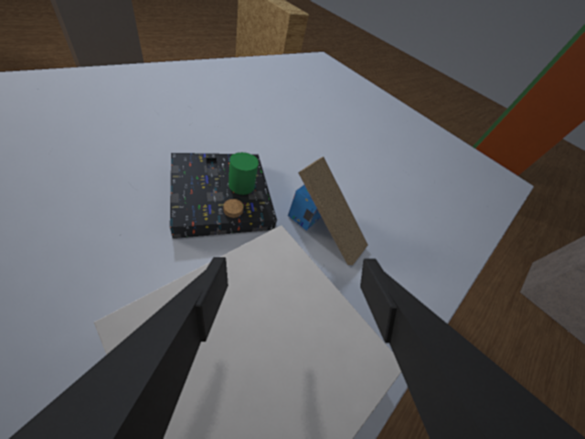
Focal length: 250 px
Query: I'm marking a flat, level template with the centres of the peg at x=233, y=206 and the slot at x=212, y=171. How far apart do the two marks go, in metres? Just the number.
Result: 0.083
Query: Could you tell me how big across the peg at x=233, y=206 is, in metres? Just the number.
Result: 0.026
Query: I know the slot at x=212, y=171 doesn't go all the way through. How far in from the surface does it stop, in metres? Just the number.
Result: 0.006
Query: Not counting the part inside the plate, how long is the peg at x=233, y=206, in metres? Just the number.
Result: 0.008
